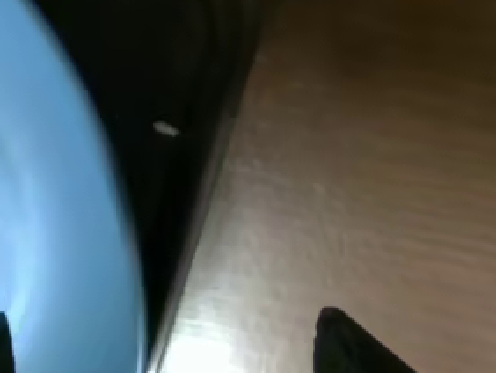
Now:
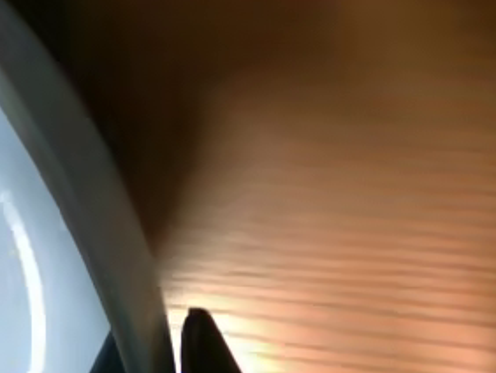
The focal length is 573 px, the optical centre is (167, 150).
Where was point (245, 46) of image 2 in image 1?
[415, 36]
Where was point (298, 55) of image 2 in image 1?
[471, 51]
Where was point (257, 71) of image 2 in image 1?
[424, 64]
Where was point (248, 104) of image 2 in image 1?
[409, 99]
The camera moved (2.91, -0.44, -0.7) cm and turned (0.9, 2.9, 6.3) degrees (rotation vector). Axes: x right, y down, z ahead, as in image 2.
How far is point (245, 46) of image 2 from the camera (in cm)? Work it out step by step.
In image 1: (415, 36)
Lens distortion: small
With the camera's turn undone = (415, 36) rotated by (-0.9, -2.9, -6.3) degrees = (368, 23)
Shift in x = 368 - 245 = 123 px
Pixels from centre = 368 - 167 = 201 px
Depth = (focal length * move right - pixels from centre * move ahead) / shift = (573 * 2.91 - 201 * (-0.7)) / 123 = (1667.43 - (-140.7)) / 123 = 1808.13 / 123 = 14.7 cm
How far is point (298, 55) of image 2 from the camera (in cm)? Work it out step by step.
In image 1: (471, 51)
Lens distortion: small
With the camera's turn undone = (471, 51) rotated by (-0.9, -2.9, -6.3) degrees = (422, 32)
Shift in x = 422 - 298 = 124 px
Pixels from centre = 422 - 167 = 255 px
Depth = (focal length * move right - pixels from centre * move ahead) / shift = (573 * 2.91 - 255 * (-0.7)) / 124 = (1667.43 - (-178.5)) / 124 = 1845.93 / 124 = 14.9 cm
